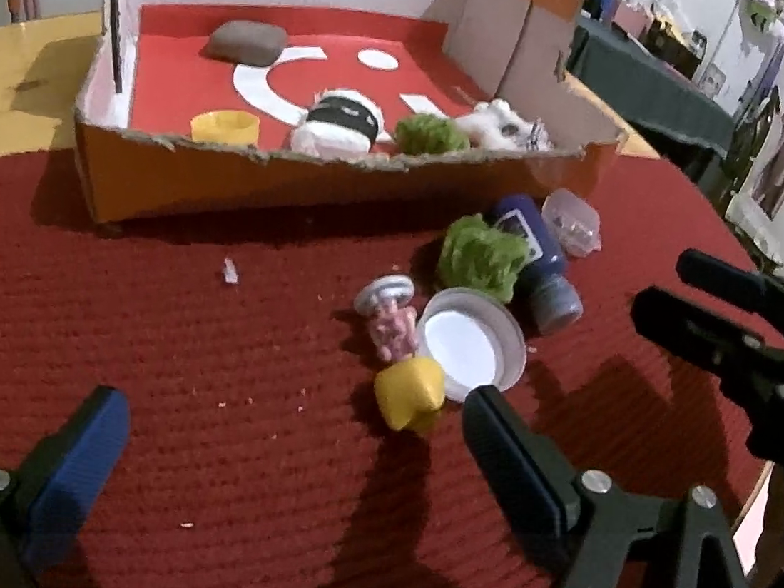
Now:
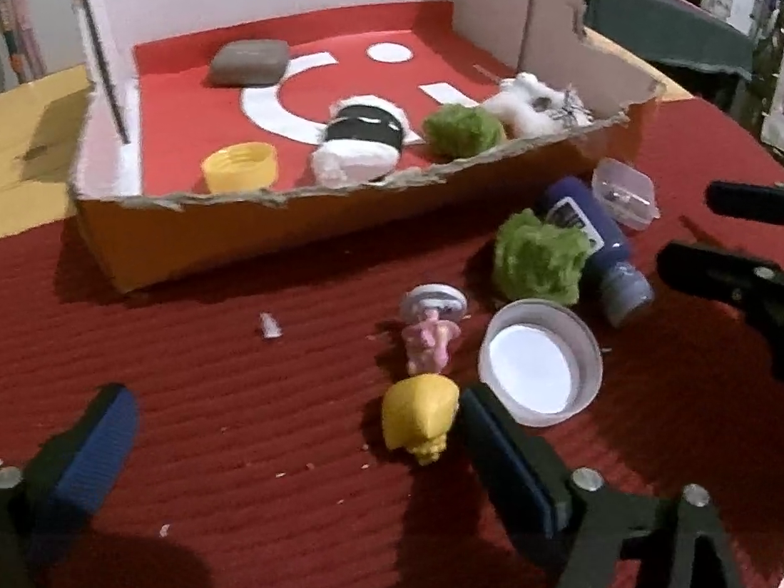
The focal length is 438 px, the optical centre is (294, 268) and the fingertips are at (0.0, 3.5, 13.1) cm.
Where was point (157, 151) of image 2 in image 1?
[147, 104]
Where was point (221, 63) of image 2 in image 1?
[221, 37]
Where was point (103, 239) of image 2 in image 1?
[95, 166]
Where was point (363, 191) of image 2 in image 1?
[336, 164]
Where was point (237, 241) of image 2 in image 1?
[216, 190]
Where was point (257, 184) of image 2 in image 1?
[244, 142]
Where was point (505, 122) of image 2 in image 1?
[472, 139]
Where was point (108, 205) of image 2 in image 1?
[109, 134]
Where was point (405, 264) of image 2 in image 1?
[360, 242]
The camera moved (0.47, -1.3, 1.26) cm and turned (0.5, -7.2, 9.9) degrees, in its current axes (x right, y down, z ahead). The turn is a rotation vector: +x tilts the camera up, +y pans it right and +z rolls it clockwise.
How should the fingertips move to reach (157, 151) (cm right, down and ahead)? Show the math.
Same point in image 1: (147, 104)
Lens distortion: too large to triangulate
Estimated depth ≈ 20.4 cm
Right of the camera ≈ -6.8 cm
Down from the camera ≈ -5.8 cm
Offset = (right, down, depth) − fingertips = (-6.8, -5.8, 20.4) − (0.0, 3.5, 13.1) = (-6.8, -9.3, 7.3) cm
Between the fingers? no
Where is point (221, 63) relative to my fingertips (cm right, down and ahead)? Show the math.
Same point in image 1: (221, 37)
Lens distortion: too large to triangulate
Estimated depth ≈ 23.9 cm
Right of the camera ≈ -4.4 cm
Down from the camera ≈ -12.3 cm
Offset = (right, down, depth) − fingertips = (-4.4, -12.3, 23.9) − (0.0, 3.5, 13.1) = (-4.4, -15.8, 10.8) cm
Between the fingers? no
